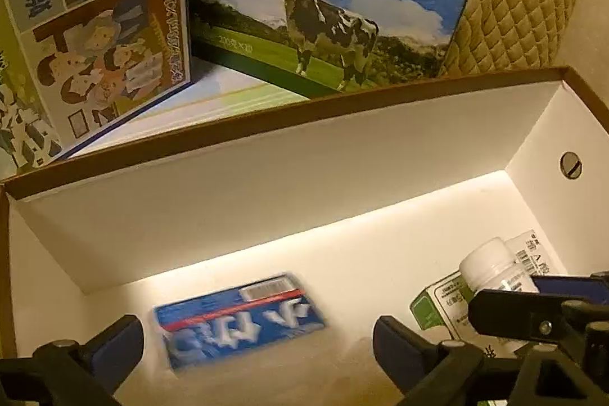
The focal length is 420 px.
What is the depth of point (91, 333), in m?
0.23
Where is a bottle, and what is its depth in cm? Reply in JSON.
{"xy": [494, 265], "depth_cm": 16.1}
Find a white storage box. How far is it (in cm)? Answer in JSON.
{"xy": [247, 194], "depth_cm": 21.2}
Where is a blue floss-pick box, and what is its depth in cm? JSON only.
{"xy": [238, 321], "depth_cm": 21.0}
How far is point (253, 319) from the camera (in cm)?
21.1
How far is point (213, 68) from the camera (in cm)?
36.3
